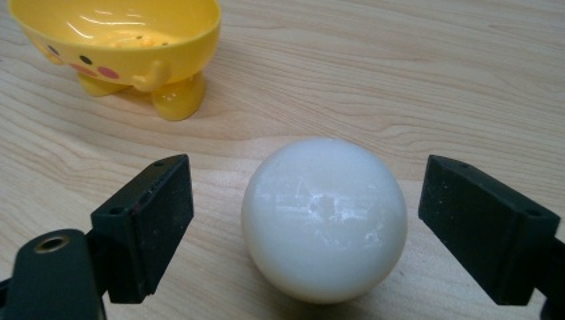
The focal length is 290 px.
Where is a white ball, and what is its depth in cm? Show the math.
Pixel: (324, 208)
Edge pixels: (241, 221), (405, 221)
Size in the image = 405 - 241 = 164 px
Real size ≈ 6.2 cm
Distance = focal length × real size / size in the image = 290 × 6.2 / 164 = 11.0 cm
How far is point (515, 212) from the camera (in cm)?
6.5
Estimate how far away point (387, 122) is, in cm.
17.9
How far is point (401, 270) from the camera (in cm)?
13.1
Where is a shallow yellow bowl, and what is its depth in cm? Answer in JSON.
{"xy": [123, 31], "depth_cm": 18.9}
